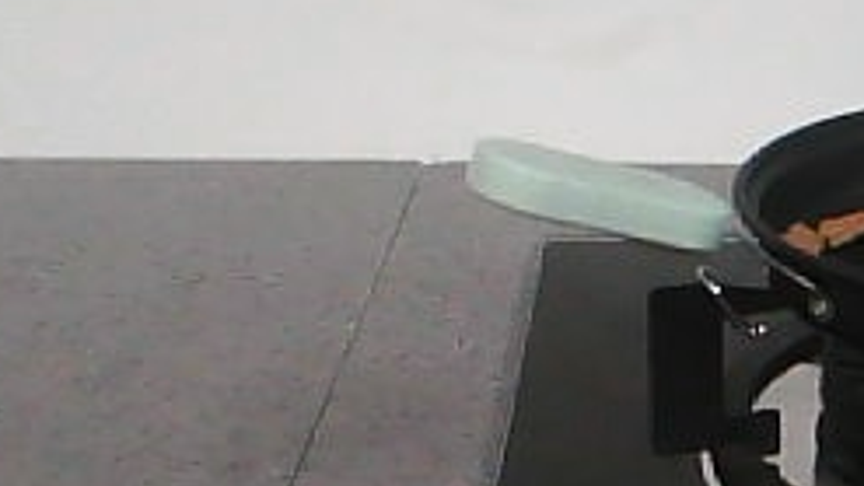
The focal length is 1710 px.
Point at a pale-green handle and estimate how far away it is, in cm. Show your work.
Position in the image: (536, 180)
Endpoints: (469, 166), (732, 224)
Size in pixels = sqrt((732 - 469)**2 + (224 - 166)**2) = 269 px
True size ~ 6.3 cm
Distance from the camera = focal length * true size / size in pixels = 1710 * 6.3 / 269 = 40.0 cm
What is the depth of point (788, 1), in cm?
70.8
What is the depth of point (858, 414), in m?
0.456
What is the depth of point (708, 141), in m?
0.736
